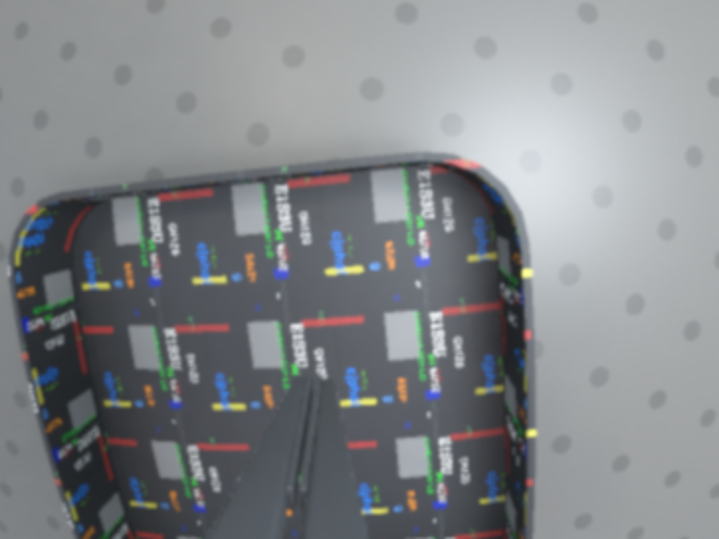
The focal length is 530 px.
<question>How much is the distance from the bin near [262, 304] to the surface at [690, 272], in centimetres? Reply in plain English.</question>
<answer>Measured in 3D, the distance from the bin near [262, 304] to the surface at [690, 272] is 21.8 cm.</answer>
<question>Say the depth of the bin near [262, 304]. I need it in centimetres. Reply in plain English.</question>
<answer>In camera coordinates, the bin near [262, 304] has a depth of 25.0 cm.</answer>
<question>From this vantage point, how far off is the surface at [256, 316], in centimetres? Reply in plain English.</question>
<answer>In this image, the depth of the surface at [256, 316] is roughly 25.1 cm.</answer>
